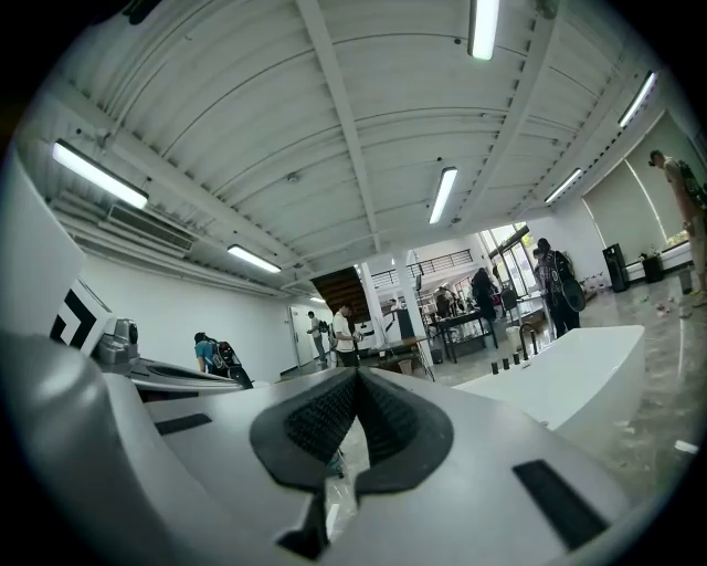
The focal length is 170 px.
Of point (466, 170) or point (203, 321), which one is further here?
point (203, 321)

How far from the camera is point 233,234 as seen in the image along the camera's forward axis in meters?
2.181

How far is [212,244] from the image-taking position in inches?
82.09

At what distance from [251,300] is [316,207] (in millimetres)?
2893

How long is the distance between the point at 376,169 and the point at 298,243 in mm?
1882

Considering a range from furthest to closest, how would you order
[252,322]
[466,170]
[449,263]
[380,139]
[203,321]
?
[449,263], [252,322], [203,321], [466,170], [380,139]

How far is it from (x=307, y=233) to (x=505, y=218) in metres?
4.408

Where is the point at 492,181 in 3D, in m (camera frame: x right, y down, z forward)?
(2.187, -1.730, 2.037)

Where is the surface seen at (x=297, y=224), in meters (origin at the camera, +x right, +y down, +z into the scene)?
(-0.957, -0.982, 2.460)

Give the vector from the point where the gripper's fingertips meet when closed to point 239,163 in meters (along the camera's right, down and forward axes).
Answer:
(-1.170, -1.279, 1.110)

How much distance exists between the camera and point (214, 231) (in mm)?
1975

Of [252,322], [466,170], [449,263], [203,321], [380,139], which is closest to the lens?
[380,139]

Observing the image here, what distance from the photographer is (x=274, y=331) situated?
4117mm

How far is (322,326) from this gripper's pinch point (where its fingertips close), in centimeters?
492.6

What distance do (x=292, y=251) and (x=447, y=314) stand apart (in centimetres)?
368.9

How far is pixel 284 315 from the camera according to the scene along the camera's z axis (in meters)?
4.689

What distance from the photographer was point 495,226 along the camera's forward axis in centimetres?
310.3

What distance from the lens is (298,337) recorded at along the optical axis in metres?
4.726

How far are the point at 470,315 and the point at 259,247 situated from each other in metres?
4.202

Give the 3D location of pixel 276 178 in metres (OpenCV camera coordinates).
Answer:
(-0.912, -1.214, 1.567)

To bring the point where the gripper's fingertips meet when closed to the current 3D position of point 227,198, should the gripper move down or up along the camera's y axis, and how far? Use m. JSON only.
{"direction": "up", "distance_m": 1.124}

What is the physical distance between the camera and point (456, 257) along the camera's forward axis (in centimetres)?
421.2

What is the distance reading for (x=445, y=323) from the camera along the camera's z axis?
3.090 m

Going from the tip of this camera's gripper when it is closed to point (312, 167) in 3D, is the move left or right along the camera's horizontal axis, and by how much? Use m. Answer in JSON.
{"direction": "left", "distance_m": 0.497}

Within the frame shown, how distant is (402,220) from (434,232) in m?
1.032

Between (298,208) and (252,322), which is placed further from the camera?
(252,322)
